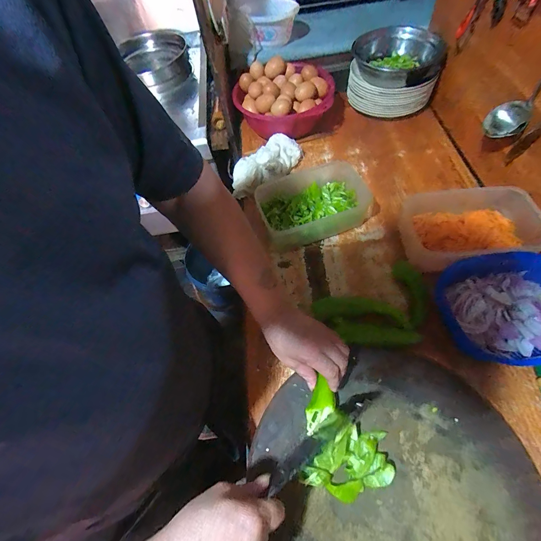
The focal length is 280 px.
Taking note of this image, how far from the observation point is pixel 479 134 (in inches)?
22.82

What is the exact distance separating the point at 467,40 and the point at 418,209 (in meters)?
0.40

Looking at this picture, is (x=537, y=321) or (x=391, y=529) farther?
(x=537, y=321)

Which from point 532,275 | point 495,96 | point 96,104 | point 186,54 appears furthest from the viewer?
point 186,54

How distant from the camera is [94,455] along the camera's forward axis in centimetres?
22.6

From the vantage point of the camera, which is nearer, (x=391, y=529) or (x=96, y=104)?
(x=96, y=104)

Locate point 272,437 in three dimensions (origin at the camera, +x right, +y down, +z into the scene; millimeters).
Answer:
(3, 239, 403)

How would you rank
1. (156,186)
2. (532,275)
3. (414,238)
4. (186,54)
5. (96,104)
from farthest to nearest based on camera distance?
(186,54) > (414,238) > (532,275) > (156,186) > (96,104)

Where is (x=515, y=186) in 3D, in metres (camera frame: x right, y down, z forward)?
(0.451, -0.154, 0.521)

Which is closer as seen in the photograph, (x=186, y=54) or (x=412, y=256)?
(x=412, y=256)

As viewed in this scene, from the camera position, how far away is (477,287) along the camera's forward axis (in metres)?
0.49

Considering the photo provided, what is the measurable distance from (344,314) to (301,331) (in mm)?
130

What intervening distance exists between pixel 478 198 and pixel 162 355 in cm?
63.2

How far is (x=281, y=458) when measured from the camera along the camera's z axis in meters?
0.39

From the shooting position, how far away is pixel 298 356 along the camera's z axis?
37.9 cm

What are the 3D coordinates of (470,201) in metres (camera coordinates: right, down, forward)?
(0.402, -0.139, 0.568)

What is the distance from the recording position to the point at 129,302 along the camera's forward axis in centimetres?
23.6

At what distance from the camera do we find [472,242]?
53.2cm

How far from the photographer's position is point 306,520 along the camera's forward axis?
34.8 cm

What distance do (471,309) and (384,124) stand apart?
561 mm

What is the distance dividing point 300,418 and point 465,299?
0.35m

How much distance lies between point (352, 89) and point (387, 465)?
0.85 metres

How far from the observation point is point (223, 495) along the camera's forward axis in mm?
274
